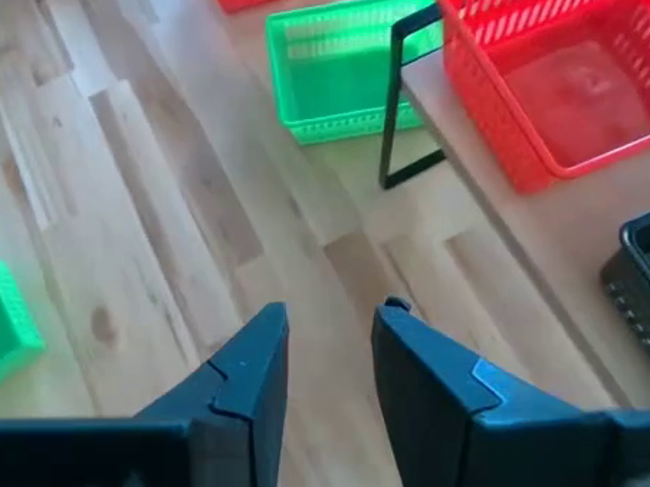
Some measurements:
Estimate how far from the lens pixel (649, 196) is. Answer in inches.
Depth: 10.0 in.
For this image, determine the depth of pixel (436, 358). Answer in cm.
7.8 cm.
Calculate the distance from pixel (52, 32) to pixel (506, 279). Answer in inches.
Around 20.1 in.
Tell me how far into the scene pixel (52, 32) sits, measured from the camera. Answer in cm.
About 47.0 cm from the camera.
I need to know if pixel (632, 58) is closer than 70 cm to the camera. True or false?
true
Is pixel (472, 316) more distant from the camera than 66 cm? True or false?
false
